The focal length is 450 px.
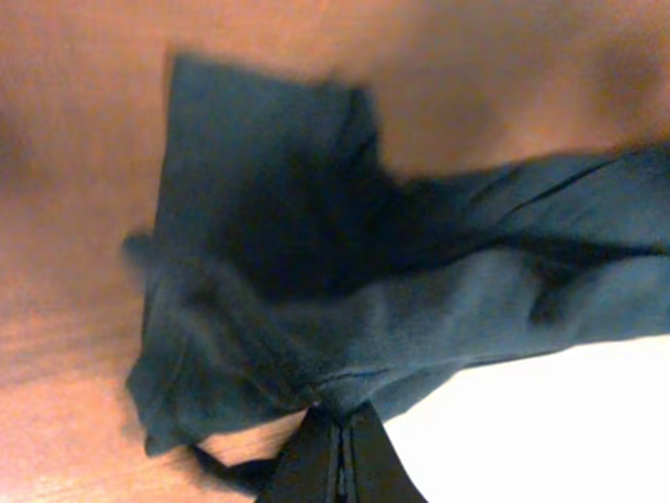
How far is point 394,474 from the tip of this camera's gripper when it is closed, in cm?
3.5

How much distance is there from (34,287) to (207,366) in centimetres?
10.0

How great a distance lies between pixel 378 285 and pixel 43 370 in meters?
0.192

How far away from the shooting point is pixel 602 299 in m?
0.323

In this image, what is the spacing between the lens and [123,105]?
0.261 metres

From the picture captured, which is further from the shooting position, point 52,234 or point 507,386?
point 507,386

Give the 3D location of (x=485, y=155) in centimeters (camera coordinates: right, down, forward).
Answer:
(11.0, -7.0, 33.0)

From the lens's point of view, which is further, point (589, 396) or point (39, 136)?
point (589, 396)

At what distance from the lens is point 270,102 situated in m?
0.284

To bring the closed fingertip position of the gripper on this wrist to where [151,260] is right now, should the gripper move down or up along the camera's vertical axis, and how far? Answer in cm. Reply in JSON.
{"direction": "up", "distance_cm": 2.9}

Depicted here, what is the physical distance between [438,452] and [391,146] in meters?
0.211

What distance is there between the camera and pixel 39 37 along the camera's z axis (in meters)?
0.251

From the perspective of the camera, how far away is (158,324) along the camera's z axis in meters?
0.256

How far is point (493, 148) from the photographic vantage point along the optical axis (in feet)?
1.089

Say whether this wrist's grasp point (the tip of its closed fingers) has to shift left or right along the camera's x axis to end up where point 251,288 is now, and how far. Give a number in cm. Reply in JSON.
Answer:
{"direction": "left", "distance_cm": 5.0}

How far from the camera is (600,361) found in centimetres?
35.1

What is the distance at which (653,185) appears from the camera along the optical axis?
367 mm

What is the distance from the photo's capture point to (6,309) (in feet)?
0.783

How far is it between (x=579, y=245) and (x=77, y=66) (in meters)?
0.356

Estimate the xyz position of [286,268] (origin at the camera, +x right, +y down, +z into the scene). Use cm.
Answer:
(-2.9, 1.1, 27.9)

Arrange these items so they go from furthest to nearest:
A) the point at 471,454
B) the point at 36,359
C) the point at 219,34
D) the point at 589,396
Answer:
the point at 589,396 → the point at 471,454 → the point at 219,34 → the point at 36,359

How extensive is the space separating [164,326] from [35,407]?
7.5 centimetres

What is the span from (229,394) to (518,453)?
8.47 inches

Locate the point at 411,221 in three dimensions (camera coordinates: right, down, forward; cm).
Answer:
(5.1, -2.0, 30.5)

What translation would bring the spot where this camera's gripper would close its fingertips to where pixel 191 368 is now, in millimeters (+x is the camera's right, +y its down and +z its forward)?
(-81, 31, 160)

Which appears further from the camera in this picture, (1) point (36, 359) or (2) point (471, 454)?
(2) point (471, 454)

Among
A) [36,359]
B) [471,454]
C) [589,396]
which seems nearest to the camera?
[36,359]
